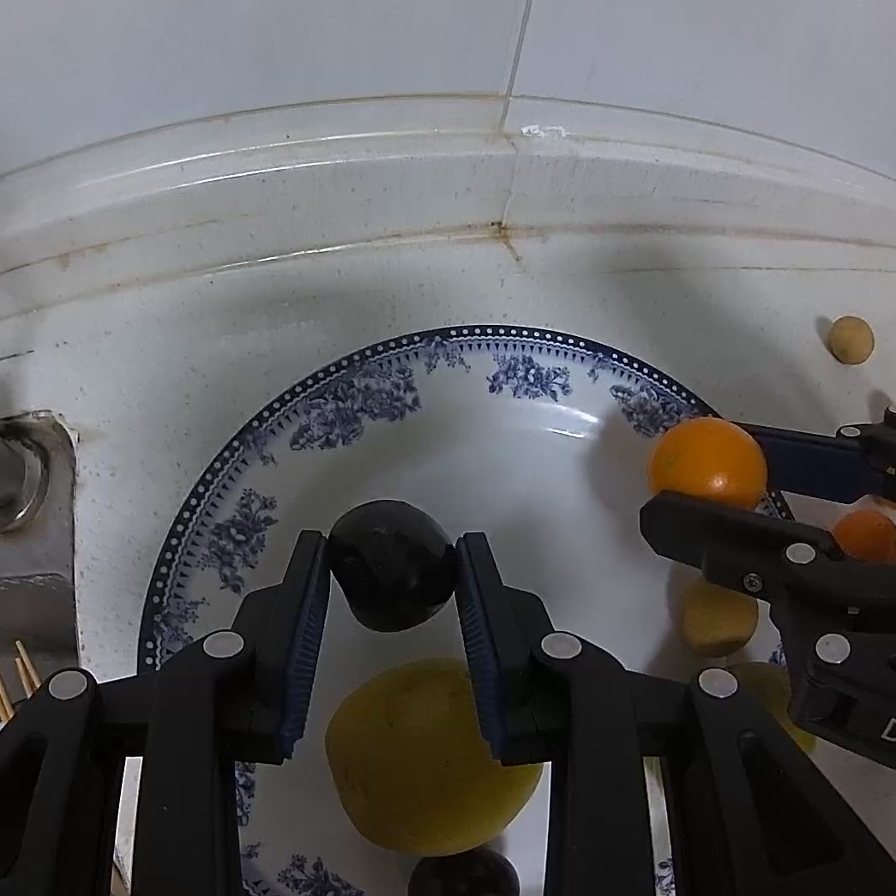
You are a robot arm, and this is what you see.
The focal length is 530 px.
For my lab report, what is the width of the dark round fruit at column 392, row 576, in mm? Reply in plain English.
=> The dark round fruit at column 392, row 576 measures 26 millimetres across.
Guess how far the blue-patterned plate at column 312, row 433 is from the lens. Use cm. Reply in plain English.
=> The blue-patterned plate at column 312, row 433 has a depth from the camera of 15.7 centimetres.
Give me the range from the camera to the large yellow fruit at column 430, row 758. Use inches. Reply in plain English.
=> The distance from the camera to the large yellow fruit at column 430, row 758 is 3.3 inches.
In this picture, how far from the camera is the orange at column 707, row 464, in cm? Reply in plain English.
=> In this image, the depth of the orange at column 707, row 464 is roughly 11.7 centimetres.
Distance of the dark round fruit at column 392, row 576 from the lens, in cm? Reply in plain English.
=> The z-distance from the camera to the dark round fruit at column 392, row 576 is 10.6 centimetres.
